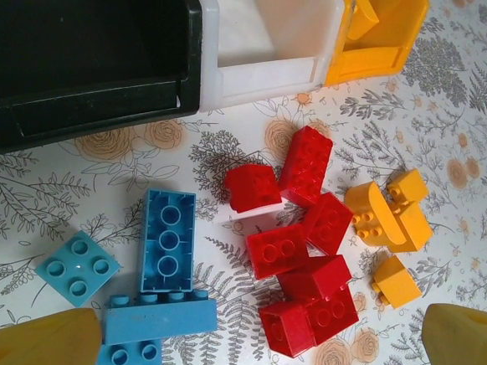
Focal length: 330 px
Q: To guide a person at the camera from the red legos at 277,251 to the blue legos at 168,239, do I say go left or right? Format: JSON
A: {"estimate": "left"}
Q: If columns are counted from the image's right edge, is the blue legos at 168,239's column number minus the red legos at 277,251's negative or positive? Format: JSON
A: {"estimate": "positive"}
